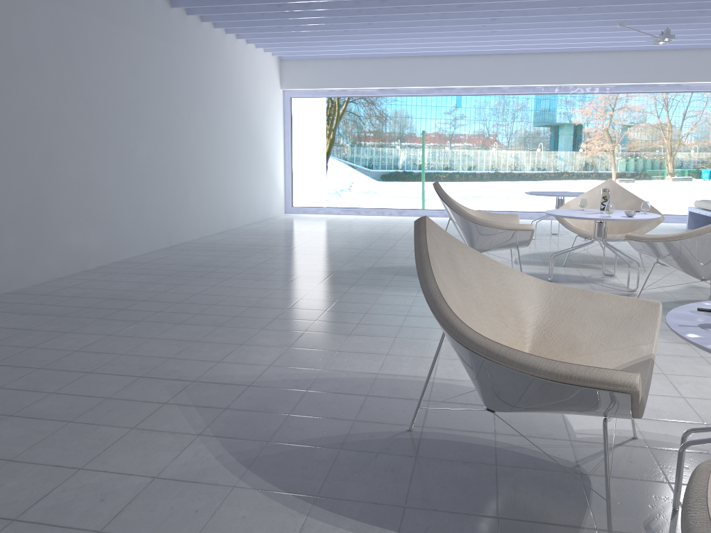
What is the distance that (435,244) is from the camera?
1.97 metres

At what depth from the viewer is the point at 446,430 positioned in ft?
7.12

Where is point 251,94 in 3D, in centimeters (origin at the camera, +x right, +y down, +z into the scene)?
(-146, -241, 862)

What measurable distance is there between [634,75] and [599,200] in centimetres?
403

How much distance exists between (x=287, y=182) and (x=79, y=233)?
17.8 ft

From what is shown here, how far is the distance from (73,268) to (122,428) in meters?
3.24

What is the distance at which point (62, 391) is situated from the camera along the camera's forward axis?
8.24ft

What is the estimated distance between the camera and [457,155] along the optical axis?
1120 cm

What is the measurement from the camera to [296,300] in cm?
412

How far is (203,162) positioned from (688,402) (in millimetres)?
6006

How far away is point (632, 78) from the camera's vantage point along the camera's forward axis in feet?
28.9

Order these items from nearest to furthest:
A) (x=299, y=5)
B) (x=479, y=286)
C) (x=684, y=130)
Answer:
(x=479, y=286), (x=299, y=5), (x=684, y=130)

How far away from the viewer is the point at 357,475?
1.86m

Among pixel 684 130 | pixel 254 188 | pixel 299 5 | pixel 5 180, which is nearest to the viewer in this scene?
pixel 5 180

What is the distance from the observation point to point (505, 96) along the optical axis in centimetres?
1086

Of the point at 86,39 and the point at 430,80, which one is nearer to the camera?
the point at 86,39

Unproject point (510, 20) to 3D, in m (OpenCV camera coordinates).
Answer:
(1.77, -2.81, 7.03)

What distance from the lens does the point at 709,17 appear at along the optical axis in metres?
6.93

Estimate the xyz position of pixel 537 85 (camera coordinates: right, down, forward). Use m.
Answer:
(2.68, -2.67, 9.07)

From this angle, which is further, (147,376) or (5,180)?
(5,180)

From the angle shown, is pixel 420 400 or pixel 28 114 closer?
pixel 420 400

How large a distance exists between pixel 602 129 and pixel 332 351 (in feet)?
30.2

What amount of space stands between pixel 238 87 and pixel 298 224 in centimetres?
201
